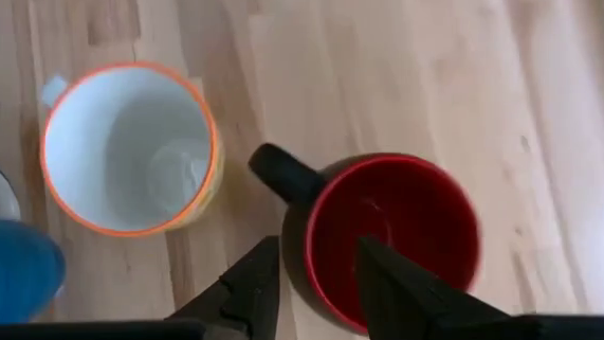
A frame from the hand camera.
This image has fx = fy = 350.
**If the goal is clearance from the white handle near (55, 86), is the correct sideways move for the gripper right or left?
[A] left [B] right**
B

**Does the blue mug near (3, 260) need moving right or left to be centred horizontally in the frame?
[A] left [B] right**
B

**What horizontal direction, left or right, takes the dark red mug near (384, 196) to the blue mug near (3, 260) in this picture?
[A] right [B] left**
B

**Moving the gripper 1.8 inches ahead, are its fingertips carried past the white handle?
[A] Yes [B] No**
B

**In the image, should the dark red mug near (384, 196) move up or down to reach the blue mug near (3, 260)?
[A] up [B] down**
B

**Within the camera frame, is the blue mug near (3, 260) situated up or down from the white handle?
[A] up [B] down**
B

